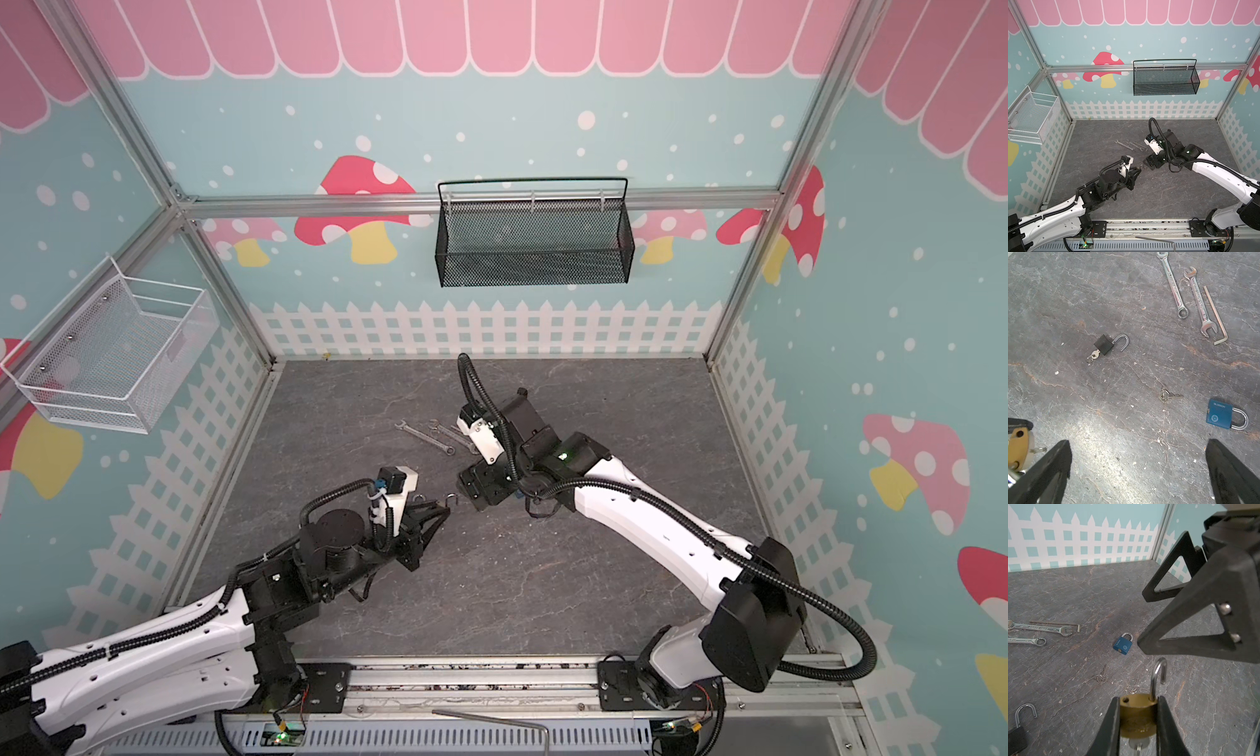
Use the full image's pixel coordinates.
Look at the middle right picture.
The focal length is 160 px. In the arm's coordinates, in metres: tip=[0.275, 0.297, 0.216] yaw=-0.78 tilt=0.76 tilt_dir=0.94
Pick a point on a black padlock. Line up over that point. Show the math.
Black padlock: at (1104, 344)
Going straight down, the gripper lands at: (1153, 424)
Offset right in the picture ≈ -0.092 m
Offset up in the picture ≈ 0.141 m
Picture right, in the arm's axes = (cos(yaw), sin(yaw)) = (cos(-0.78), sin(-0.78)) = (0.711, -0.703)
Picture up, in the arm's axes = (-sin(yaw), cos(yaw)) = (0.703, 0.711)
Move = offset right * picture right + offset up * picture up = -0.092 * (0.711, -0.703) + 0.141 * (0.703, 0.711) = (0.034, 0.165) m
New position = tip + move = (0.275, 0.297) + (0.034, 0.165) = (0.309, 0.462) m
Length of the move = sqrt(0.034^2 + 0.165^2) = 0.168 m
Lined up before the move (within 0.02 m)? 0.168 >= 0.02, so no
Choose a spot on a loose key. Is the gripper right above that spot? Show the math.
Loose key: at (1169, 395)
Going straight down, the gripper lands at: (1153, 424)
Offset right in the picture ≈ 0.032 m
Offset up in the picture ≈ 0.046 m
Picture right, in the arm's axes = (cos(yaw), sin(yaw)) = (cos(-0.78), sin(-0.78)) = (0.711, -0.703)
Picture up, in the arm's axes = (-sin(yaw), cos(yaw)) = (0.703, 0.711)
Move = offset right * picture right + offset up * picture up = 0.032 * (0.711, -0.703) + 0.046 * (0.703, 0.711) = (0.055, 0.010) m
New position = tip + move = (0.275, 0.297) + (0.055, 0.010) = (0.330, 0.307) m
Length of the move = sqrt(0.055^2 + 0.010^2) = 0.056 m
Lined up (within 0.02 m)? 0.056 >= 0.02, so no
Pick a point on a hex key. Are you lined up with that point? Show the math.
Hex key: at (1216, 313)
Going straight down, the gripper lands at: (1153, 424)
Offset right in the picture ≈ 0.130 m
Offset up in the picture ≈ 0.190 m
Picture right, in the arm's axes = (cos(yaw), sin(yaw)) = (cos(-0.78), sin(-0.78)) = (0.711, -0.703)
Picture up, in the arm's axes = (-sin(yaw), cos(yaw)) = (0.703, 0.711)
Move = offset right * picture right + offset up * picture up = 0.130 * (0.711, -0.703) + 0.190 * (0.703, 0.711) = (0.226, 0.044) m
New position = tip + move = (0.275, 0.297) + (0.226, 0.044) = (0.501, 0.341) m
Length of the move = sqrt(0.226^2 + 0.044^2) = 0.230 m
Lined up (within 0.02 m)? 0.230 >= 0.02, so no
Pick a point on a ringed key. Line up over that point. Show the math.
Ringed key: at (1092, 357)
Going straight down, the gripper lands at: (1153, 424)
Offset right in the picture ≈ -0.118 m
Offset up in the picture ≈ 0.119 m
Picture right, in the arm's axes = (cos(yaw), sin(yaw)) = (cos(-0.78), sin(-0.78)) = (0.711, -0.703)
Picture up, in the arm's axes = (-sin(yaw), cos(yaw)) = (0.703, 0.711)
Move = offset right * picture right + offset up * picture up = -0.118 * (0.711, -0.703) + 0.119 * (0.703, 0.711) = (0.000, 0.168) m
New position = tip + move = (0.275, 0.297) + (0.000, 0.168) = (0.275, 0.465) m
Length of the move = sqrt(0.000^2 + 0.168^2) = 0.168 m
Lined up before the move (within 0.02 m)? 0.168 >= 0.02, so no
